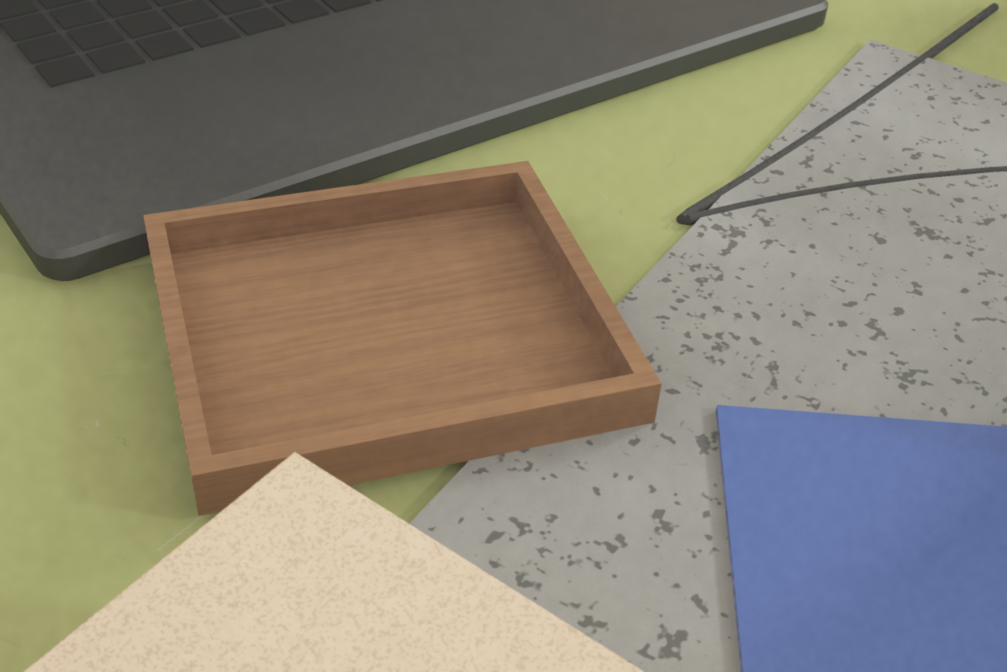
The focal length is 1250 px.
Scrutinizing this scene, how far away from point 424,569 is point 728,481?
12.4 cm

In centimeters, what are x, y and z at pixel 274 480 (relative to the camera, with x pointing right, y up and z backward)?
(-4.3, -2.7, -23.6)

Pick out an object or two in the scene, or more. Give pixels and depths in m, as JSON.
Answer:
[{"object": "tray", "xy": [387, 330], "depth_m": 0.359}]

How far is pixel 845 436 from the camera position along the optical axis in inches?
13.24

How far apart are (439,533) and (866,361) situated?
140 mm

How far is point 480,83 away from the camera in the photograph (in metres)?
0.455

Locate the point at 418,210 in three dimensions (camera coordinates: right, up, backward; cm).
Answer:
(-2.7, 4.0, -40.0)

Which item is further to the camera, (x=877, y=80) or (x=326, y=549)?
(x=877, y=80)

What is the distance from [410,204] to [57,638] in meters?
0.174

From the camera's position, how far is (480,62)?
0.467m

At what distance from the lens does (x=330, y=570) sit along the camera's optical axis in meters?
0.220

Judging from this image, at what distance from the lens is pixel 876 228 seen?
41.4 cm

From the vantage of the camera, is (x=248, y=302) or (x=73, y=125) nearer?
(x=248, y=302)

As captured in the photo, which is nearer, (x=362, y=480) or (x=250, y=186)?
(x=362, y=480)

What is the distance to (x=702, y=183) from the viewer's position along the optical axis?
0.434 m

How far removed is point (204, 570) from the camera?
0.219 meters

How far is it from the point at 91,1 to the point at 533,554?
0.310 metres

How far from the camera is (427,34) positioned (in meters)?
0.481
